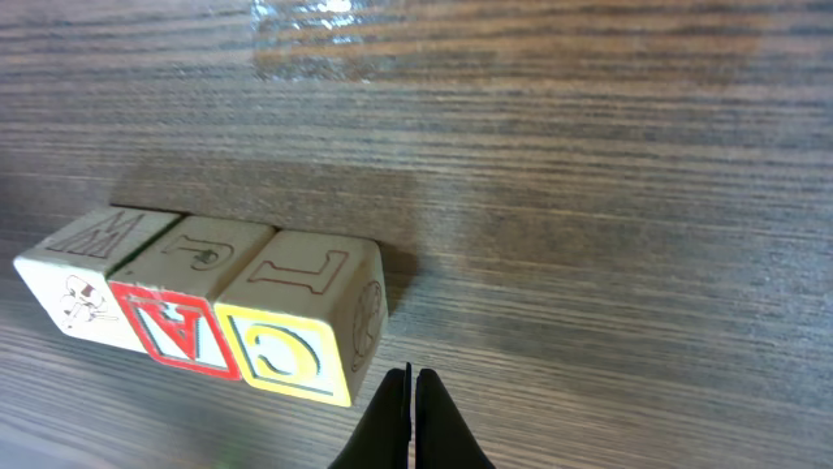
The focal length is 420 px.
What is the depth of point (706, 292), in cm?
9.2
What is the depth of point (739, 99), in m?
0.071
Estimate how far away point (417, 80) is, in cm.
8.3
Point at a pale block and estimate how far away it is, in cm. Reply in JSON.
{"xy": [302, 306], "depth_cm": 8.9}
